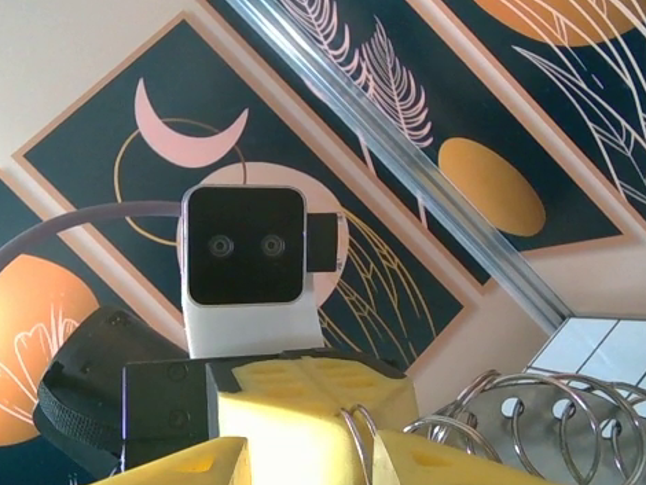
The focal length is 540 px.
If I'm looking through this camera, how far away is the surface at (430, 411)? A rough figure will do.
I'd say 82 cm.
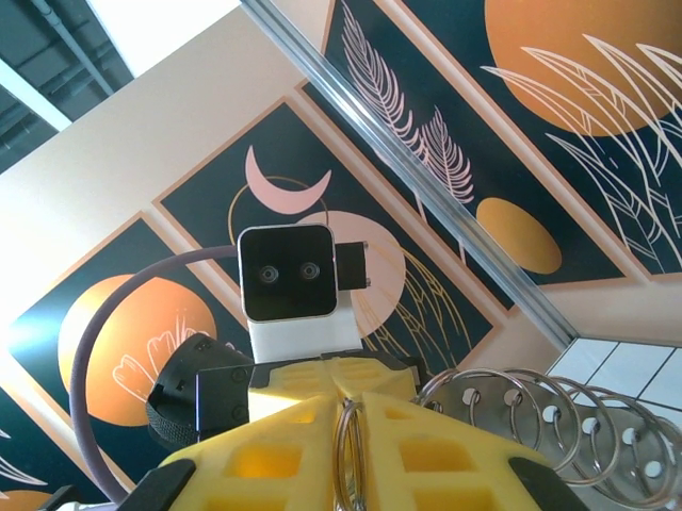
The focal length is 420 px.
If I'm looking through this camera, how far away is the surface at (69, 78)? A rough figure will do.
I'd say 236 cm.
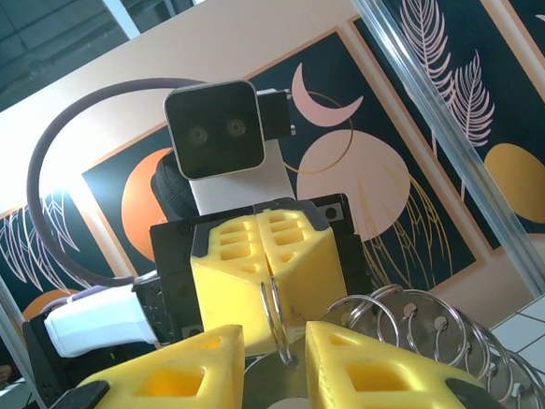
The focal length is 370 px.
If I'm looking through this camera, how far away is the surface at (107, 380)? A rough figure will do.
I'd say 6 cm.
